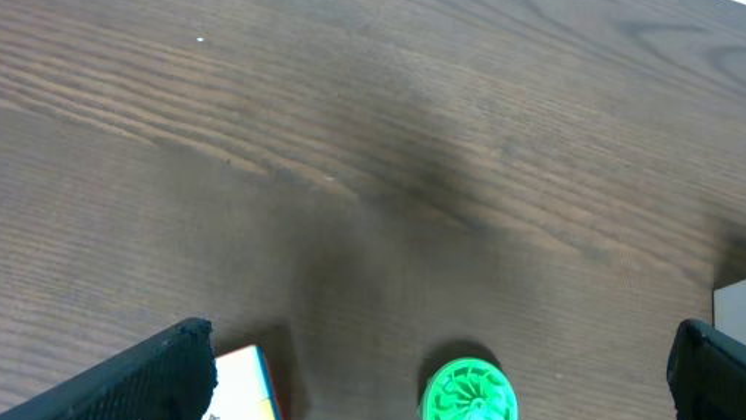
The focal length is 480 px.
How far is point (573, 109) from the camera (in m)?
0.401
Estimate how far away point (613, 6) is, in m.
0.476
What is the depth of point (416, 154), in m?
0.348
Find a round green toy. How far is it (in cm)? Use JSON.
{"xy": [469, 398], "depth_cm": 25.4}
